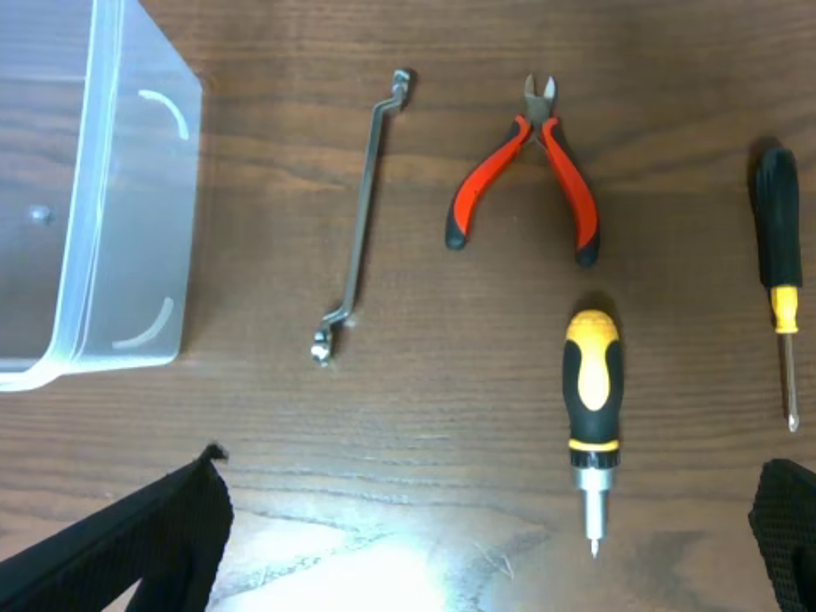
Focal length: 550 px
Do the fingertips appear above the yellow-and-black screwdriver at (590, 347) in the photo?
No.
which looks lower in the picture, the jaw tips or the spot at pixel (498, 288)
In the picture, the jaw tips appear lower than the spot at pixel (498, 288).
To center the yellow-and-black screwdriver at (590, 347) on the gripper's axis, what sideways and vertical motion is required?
The gripper should go 49 millimetres right and 57 millimetres down.
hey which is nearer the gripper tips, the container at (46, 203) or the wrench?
Nearer: the wrench
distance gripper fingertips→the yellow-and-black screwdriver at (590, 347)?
Around 176 millimetres to the yellow-and-black screwdriver at (590, 347).
